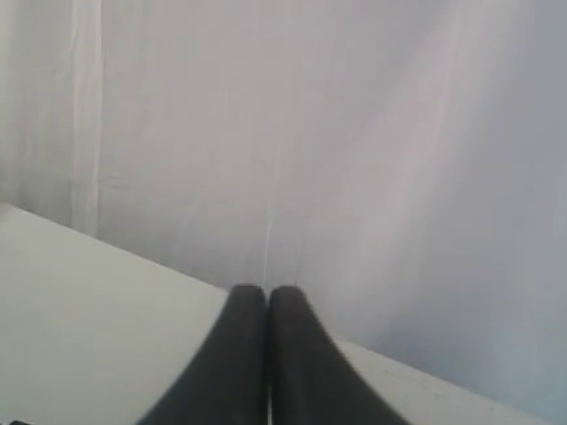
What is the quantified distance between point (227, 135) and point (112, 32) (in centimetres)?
19.7

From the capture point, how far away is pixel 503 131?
610 millimetres

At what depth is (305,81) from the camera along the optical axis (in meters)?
0.681

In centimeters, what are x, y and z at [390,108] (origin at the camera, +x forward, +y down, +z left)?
(65.0, -10.5, -10.8)

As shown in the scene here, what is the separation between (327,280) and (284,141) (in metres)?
0.168

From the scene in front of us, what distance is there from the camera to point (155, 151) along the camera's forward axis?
80.3 centimetres

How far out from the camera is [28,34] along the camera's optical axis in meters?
0.833

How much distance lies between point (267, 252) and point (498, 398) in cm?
29.0

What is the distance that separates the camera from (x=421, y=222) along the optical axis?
67.8 cm

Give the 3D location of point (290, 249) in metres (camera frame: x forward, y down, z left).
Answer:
(0.760, 0.043, -0.008)

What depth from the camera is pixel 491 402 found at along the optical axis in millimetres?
701

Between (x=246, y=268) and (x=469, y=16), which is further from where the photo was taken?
(x=246, y=268)

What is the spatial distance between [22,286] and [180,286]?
183 millimetres

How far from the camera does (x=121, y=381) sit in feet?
2.050

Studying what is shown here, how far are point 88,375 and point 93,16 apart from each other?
16.77 inches

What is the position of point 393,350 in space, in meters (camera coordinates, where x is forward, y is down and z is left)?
(0.750, 0.154, -0.122)

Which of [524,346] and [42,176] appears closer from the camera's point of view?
[524,346]

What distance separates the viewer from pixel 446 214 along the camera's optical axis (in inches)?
26.07

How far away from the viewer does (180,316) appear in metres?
0.748

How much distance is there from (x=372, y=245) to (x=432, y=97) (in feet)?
0.581
